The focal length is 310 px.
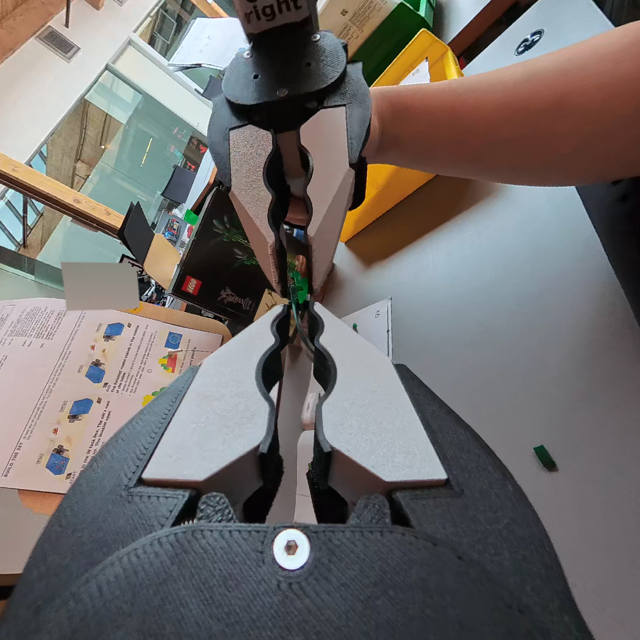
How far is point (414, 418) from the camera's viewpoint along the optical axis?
0.078 m

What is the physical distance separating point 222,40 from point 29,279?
423.9 centimetres

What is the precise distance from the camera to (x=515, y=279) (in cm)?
35.5

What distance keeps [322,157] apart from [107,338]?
49.9 centimetres

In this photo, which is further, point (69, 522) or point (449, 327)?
point (449, 327)

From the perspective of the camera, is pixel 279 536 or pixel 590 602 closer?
pixel 279 536

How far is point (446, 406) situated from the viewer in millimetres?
82

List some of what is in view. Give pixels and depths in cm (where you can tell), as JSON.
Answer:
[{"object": "dark green brick", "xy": [545, 456], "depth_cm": 26.7}, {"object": "thin dark green stem", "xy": [303, 335]}, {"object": "grey table", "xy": [491, 344], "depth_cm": 34.4}, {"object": "instruction sheet", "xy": [52, 384], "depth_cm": 43.8}, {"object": "black set box", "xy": [220, 272], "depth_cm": 51.2}]

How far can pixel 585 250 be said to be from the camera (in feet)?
1.038

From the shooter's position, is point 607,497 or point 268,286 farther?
point 268,286

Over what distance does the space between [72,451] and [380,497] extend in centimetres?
53.3

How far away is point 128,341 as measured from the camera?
1.654ft

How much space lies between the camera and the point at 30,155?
145.98 inches

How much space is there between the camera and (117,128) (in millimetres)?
4752

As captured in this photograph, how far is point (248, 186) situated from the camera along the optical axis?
0.534ft

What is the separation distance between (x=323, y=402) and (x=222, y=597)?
0.153ft

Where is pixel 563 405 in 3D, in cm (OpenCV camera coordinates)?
(20.9, 7.4, 27.7)

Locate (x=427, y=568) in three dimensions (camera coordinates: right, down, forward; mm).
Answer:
(16, 39, 47)
